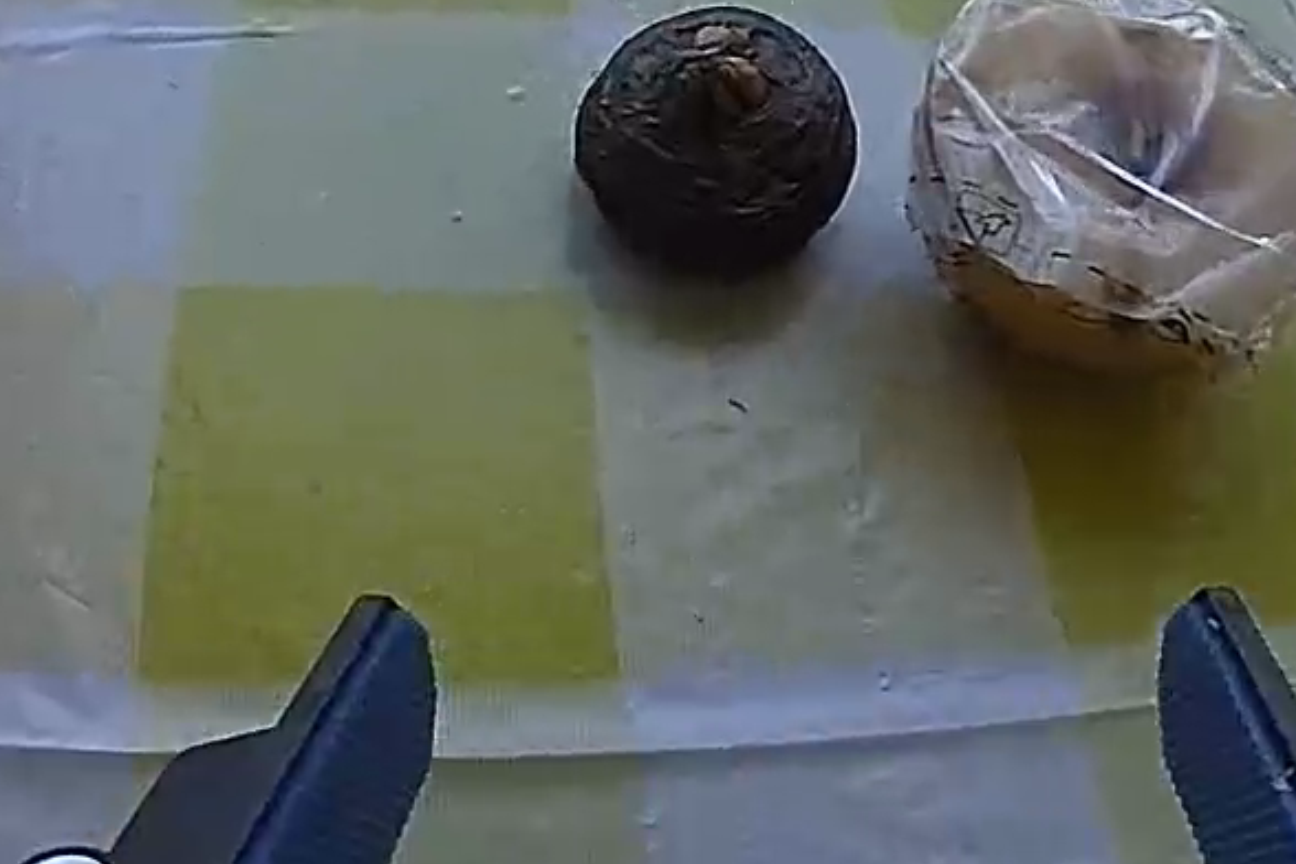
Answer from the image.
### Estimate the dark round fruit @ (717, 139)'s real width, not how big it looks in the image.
39 mm

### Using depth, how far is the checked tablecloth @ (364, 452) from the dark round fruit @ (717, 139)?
61 mm

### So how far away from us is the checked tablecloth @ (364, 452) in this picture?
162 mm

